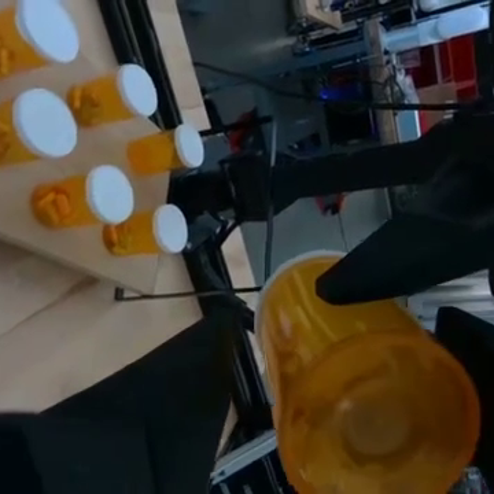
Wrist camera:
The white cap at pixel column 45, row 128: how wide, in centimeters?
around 3.9 cm
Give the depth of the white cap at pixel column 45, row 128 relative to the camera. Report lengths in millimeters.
around 289 mm
